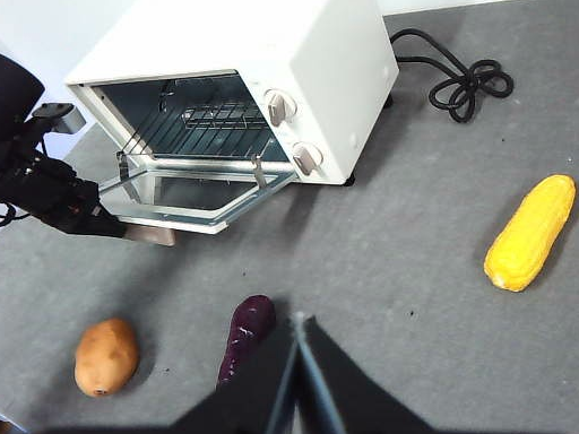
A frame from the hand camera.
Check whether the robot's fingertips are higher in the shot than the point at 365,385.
yes
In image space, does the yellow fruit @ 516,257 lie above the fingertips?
yes
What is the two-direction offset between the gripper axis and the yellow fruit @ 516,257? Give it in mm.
right by 186 millimeters / down by 111 millimeters
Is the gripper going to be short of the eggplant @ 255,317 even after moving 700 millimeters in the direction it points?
no
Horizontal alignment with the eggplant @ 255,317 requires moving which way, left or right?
left
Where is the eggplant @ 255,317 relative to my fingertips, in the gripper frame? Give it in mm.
left by 48 millimeters / down by 197 millimeters / forward by 334 millimeters
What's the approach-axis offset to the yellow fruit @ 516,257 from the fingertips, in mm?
290 millimeters
